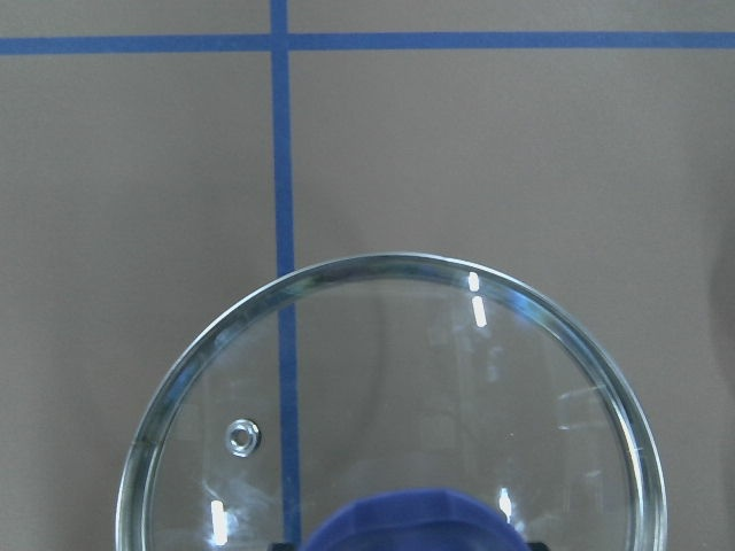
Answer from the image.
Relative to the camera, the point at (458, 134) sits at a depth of 311 mm.
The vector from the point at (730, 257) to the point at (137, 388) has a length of 353 mm.
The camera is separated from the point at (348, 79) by 309 mm.
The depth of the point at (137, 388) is 299 mm.
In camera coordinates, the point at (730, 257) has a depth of 315 mm.
